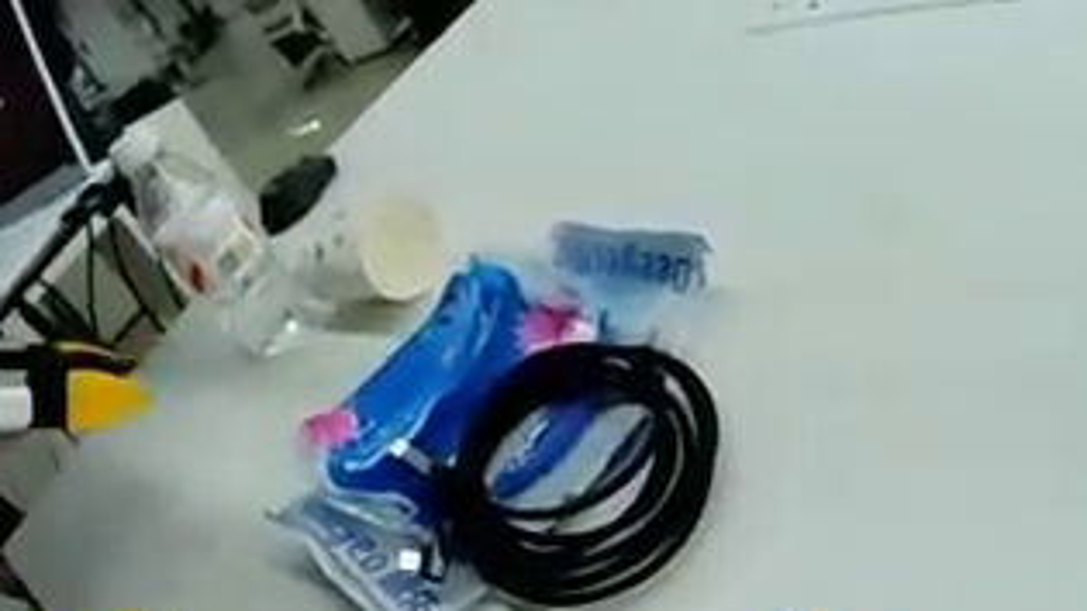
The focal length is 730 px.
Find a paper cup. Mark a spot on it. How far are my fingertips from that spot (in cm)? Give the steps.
Where the fingertips would meet: pixel (511, 583), depth ≈ 12.8 cm
Paper cup: pixel (381, 250), depth ≈ 43.4 cm
Ahead = object depth - fingertip depth = 43.4 - 12.8 = 30.6 cm
Right of the fingertips ≈ -5.3 cm
Down from the fingertips ≈ -7.6 cm
Distance = √(ahead² + right² + down²) = √(30.6² + (-5.3)² + (-7.6)²) = 32.0 cm
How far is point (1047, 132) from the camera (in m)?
0.266
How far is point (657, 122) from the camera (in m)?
0.464
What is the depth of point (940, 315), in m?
0.240
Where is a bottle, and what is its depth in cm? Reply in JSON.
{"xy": [194, 222], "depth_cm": 43.5}
